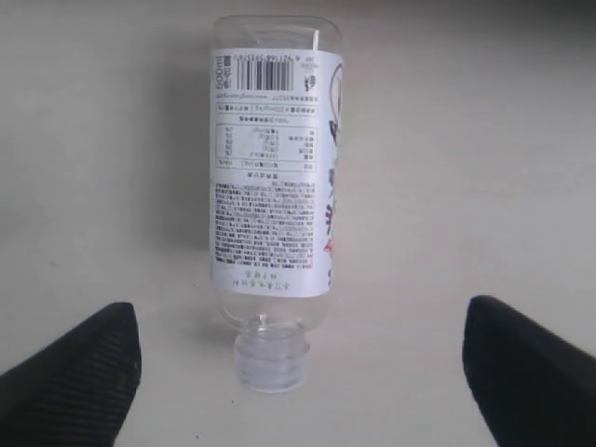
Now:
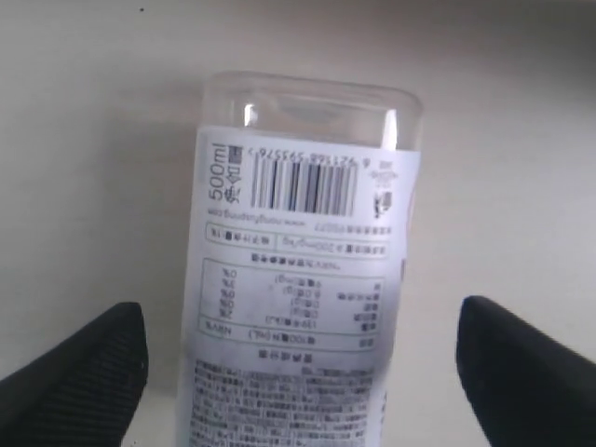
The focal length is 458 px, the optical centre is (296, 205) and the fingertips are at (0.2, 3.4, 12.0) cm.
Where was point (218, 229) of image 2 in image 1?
[221, 105]
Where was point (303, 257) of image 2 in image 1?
[267, 116]
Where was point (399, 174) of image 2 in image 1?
[319, 65]
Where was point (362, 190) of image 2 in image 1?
[297, 74]
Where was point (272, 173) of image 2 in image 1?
[247, 68]
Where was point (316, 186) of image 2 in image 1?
[271, 74]
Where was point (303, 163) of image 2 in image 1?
[263, 61]
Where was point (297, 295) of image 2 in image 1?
[266, 139]
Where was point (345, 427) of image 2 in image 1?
[299, 218]
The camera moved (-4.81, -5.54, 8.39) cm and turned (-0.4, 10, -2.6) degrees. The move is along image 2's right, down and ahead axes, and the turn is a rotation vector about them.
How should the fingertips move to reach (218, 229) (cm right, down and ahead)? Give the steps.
Same point in image 1: (221, 105)
Lens distortion: small
With the camera's turn undone = (221, 105) rotated by (0.4, -10, 2.6) degrees = (140, 92)
Disparity in y = 92 − 229 = -137 px
Pixels from centre = 92 − 205 = -113 px
Depth = (focal length × move down − pixels from centre × move ahead) ÷ disparity = (458 × (-5.54) − (-113) × 8.39) ÷ (-137) = (-2537.32 − (-948.07)) ÷ (-137) = -1589.25 ÷ (-137) = 11.6 cm
Right of the camera = (x − centre x) × depth ÷ focal length = (218 − 296) × 11.6 ÷ 458 = -2.0 cm
Down from the camera = (y − centre y) × depth ÷ focal length = (229 − 205) × 11.6 ÷ 458 = 0.6 cm
Offset = (right, down, depth) − fingertips = (-2.0, 0.6, 11.6) − (0.2, 3.4, 12.0) = (-2.2, -2.8, -0.4) cm
Would the fingertips close on that exact spot? no
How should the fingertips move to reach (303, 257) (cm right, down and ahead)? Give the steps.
Same point in image 1: (267, 116)
Lens distortion: small
With the camera's turn undone = (267, 116) rotated by (0.4, -10, 2.6) degrees = (189, 107)
Disparity in y = 107 − 257 = -150 px
Pixels from centre = 107 − 205 = -98 px
Depth = (focal length × move down − pixels from centre × move ahead) ÷ disparity = (458 × (-5.54) − (-98) × 8.39) ÷ (-150) = (-2537.32 − (-822.22)) ÷ (-150) = -1715.1 ÷ (-150) = 11.4 cm
Right of the camera = (x − centre x) × depth ÷ focal length = (303 − 296) × 11.4 ÷ 458 = 0.2 cm
Down from the camera = (y − centre y) × depth ÷ focal length = (257 − 205) × 11.4 ÷ 458 = 1.3 cm
Offset = (right, down, depth) − fingertips = (0.2, 1.3, 11.4) − (0.2, 3.4, 12.0) = (0.0, -2.1, -0.6) cm
Would the fingertips close on that exact spot? no
